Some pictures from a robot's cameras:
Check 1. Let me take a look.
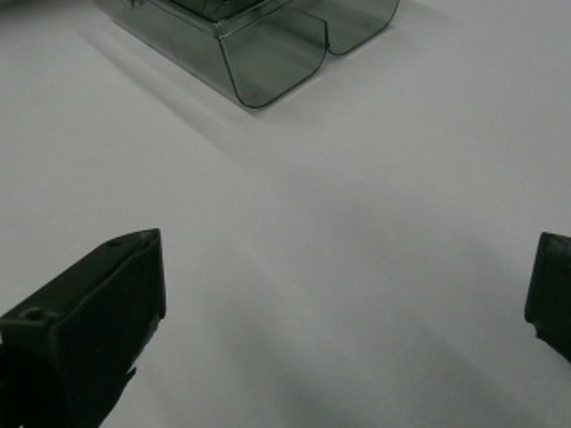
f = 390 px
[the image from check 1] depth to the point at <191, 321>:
0.14 m
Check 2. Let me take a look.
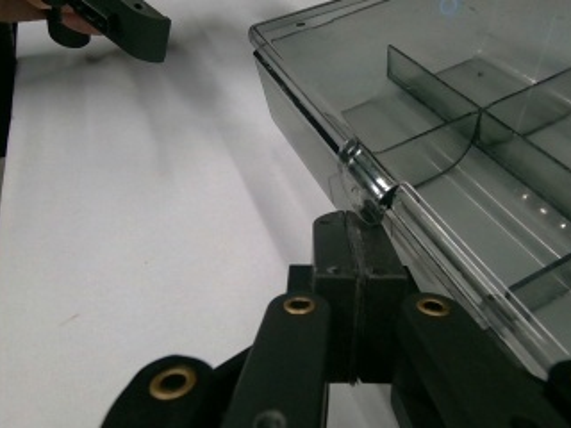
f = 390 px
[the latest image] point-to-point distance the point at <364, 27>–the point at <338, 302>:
0.13 m
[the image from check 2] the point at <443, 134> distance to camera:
0.13 m
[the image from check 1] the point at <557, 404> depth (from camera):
0.10 m
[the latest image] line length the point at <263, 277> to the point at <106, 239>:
0.07 m
